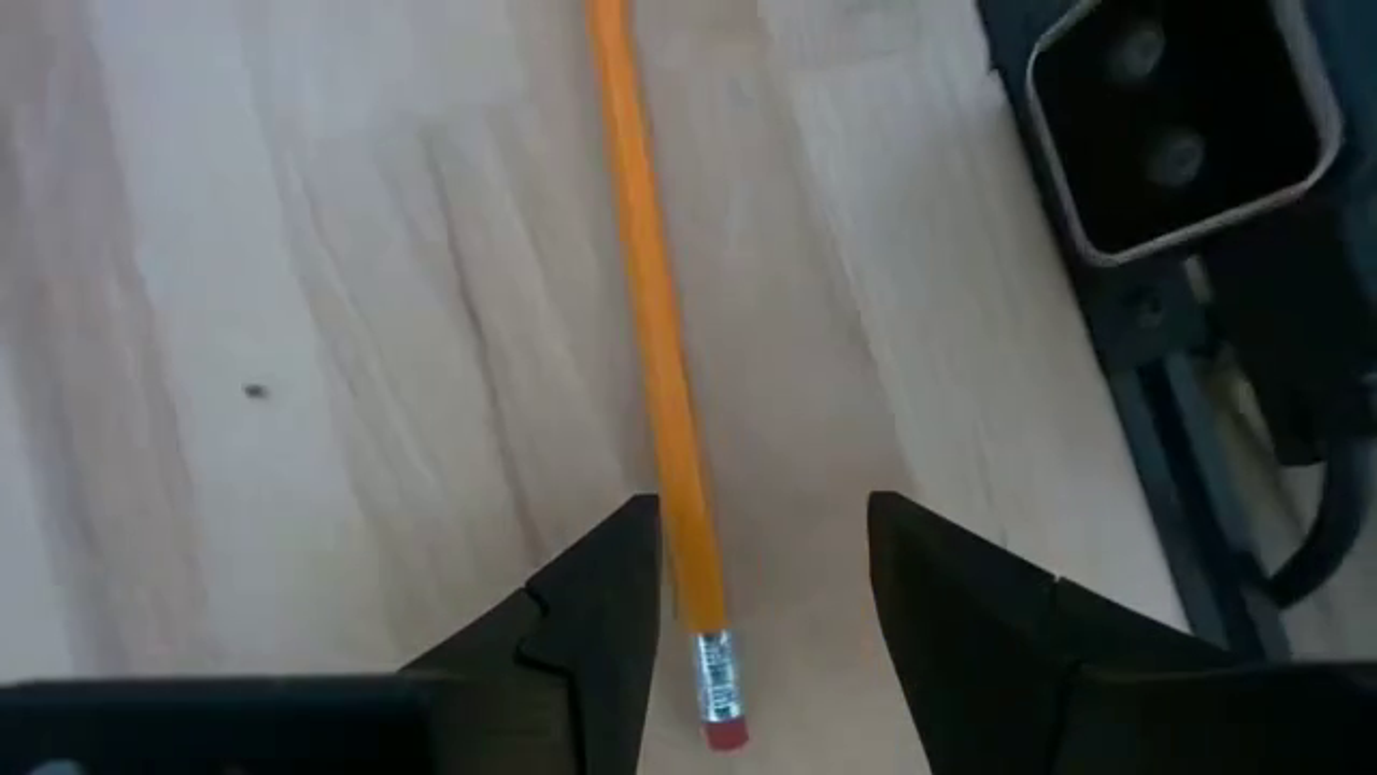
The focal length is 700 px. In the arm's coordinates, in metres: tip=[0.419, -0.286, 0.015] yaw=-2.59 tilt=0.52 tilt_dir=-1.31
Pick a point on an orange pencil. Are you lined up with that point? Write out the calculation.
Orange pencil: pixel (655, 369)
Going straight down, the gripper lands at: (741, 515)
Offset right in the picture ≈ -0.016 m
Offset up in the picture ≈ 0.025 m
Picture right, in the arm's axes = (cos(yaw), sin(yaw)) = (cos(-2.59), sin(-2.59)) = (-0.852, -0.524)
Picture up, in the arm's axes = (-sin(yaw), cos(yaw)) = (0.524, -0.852)
Move = offset right × picture right + offset up × picture up = -0.016 × (-0.852, -0.524) + 0.025 × (0.524, -0.852) = (0.027, -0.013) m
Target = tip + move = (0.419, -0.286) + (0.027, -0.013) = (0.446, -0.299) m
Length of the move = √(0.027² + (-0.013)²) = 0.030 m
Lined up (within 0.02 m)? 0.030 ≥ 0.02, so no
